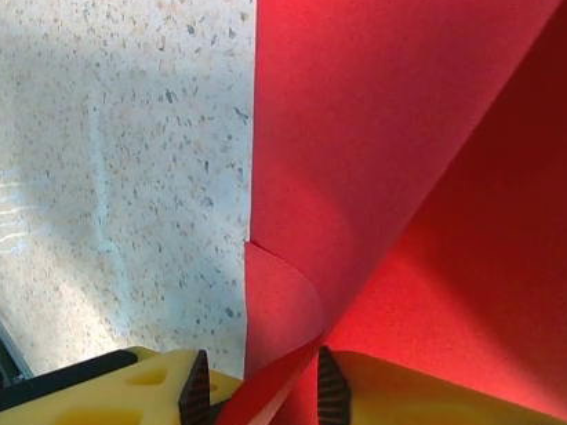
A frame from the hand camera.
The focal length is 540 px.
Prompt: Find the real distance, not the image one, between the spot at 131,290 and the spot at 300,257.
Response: ~12.1cm

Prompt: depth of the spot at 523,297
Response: About 9.8cm.

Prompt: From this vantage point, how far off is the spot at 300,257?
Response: That's 14.4cm.

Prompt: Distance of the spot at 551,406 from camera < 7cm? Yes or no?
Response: no

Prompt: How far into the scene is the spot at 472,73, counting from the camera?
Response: Around 9.6cm.

